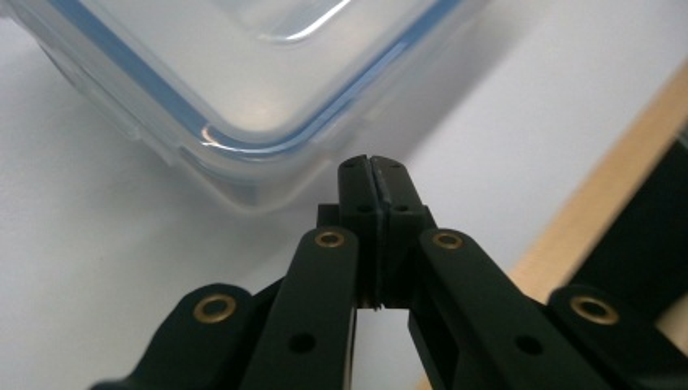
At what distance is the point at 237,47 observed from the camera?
0.512ft

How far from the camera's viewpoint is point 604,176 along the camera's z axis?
200mm

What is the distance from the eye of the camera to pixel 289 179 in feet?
0.48

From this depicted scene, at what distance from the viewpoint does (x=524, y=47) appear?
194 mm

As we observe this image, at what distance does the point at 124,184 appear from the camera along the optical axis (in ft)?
0.43

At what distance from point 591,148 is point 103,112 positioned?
0.23 m

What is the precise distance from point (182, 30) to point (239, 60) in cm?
2.8

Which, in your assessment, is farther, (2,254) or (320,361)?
(2,254)

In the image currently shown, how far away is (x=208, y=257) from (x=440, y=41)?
151 millimetres

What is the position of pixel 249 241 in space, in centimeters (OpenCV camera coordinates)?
(-3.6, 1.7, 13.4)

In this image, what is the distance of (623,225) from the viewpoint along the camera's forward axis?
204 millimetres

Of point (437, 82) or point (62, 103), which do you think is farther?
point (437, 82)

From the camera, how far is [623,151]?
0.21 metres

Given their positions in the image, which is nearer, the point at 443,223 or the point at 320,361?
the point at 320,361

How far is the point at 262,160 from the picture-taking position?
0.463 feet

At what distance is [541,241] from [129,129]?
0.636 ft

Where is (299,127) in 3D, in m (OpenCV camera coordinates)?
(-0.019, -0.029, 0.150)

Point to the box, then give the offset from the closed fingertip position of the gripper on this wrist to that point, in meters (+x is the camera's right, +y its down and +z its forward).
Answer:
(244,73), offset (-0.048, -0.048, 0.045)
